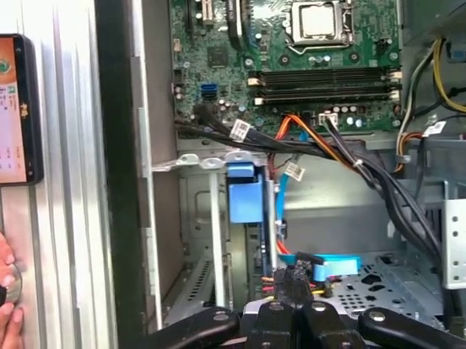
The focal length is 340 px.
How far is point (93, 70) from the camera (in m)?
0.373
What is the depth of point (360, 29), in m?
0.360
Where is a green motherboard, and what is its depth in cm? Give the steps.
Pixel: (285, 28)
Edge pixels: (172, 39), (397, 37)
Apparent size = sqrt((397 - 172)^2 + (39 - 37)^2) = 225 px
Physical size ≈ 24.3 cm
Distance from the camera = focal length * physical size / apparent size = 340 * 24.3 / 225 = 36.7 cm
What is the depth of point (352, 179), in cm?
38.4
